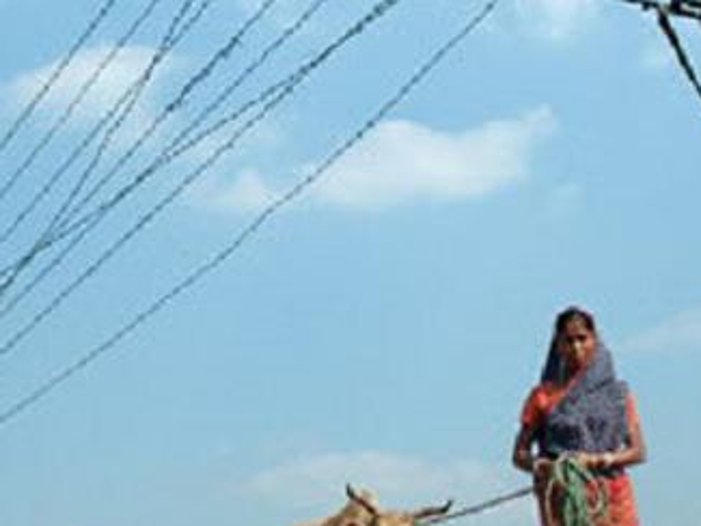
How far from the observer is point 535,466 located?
8.46 metres

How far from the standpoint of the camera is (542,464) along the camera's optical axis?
331 inches

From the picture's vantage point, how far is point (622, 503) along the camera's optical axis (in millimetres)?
8463

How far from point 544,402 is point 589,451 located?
0.29 metres

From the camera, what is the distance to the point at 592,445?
8.49 meters

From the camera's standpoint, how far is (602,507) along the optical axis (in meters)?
8.33

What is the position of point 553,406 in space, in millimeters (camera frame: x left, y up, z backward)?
(-818, -579, -8589)

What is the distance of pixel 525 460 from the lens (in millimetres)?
8567

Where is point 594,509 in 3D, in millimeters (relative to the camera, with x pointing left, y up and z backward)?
(-947, -961, -8283)

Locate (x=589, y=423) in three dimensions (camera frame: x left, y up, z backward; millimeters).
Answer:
(-957, -643, -8518)

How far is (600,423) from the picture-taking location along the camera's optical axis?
8536mm

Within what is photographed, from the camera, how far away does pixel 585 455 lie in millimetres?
8391

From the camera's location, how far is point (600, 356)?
28.5 feet
